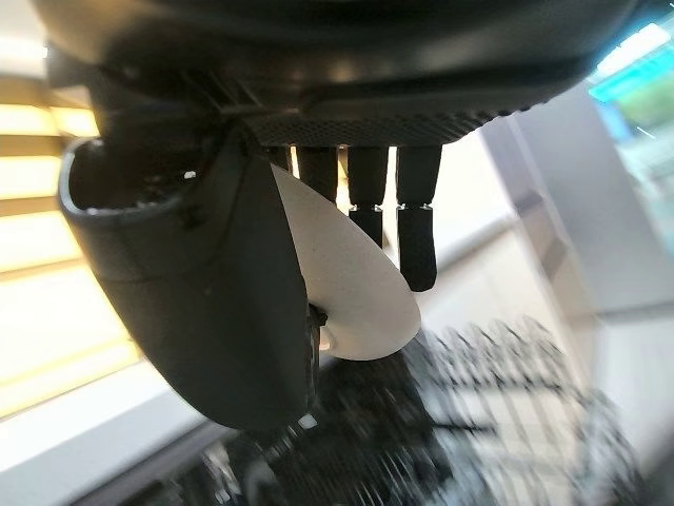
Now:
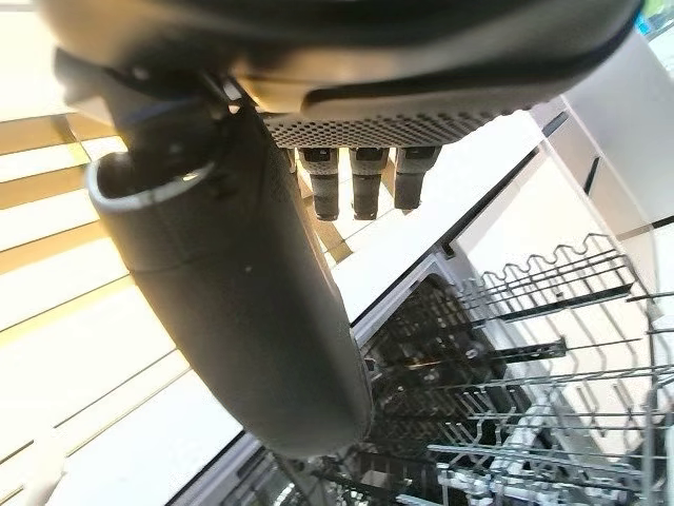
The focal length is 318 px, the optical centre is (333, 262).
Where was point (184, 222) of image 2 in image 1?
on the gripper
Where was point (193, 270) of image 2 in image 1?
on the gripper
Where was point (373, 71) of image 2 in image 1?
on the gripper
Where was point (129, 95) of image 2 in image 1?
on the gripper
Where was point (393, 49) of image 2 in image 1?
on the gripper
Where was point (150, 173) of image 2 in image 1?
on the gripper
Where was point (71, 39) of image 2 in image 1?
on the gripper
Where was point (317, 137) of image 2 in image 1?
on the gripper
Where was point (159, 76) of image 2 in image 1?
on the gripper
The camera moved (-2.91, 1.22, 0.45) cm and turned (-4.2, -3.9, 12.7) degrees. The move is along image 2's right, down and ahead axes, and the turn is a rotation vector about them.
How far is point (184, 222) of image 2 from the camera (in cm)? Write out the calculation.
Same point in image 1: it moves with the camera, so can't triangulate
Estimated depth: about 5.0 cm
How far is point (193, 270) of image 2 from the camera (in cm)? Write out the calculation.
Same point in image 1: it moves with the camera, so can't triangulate
Estimated depth: about 5.5 cm
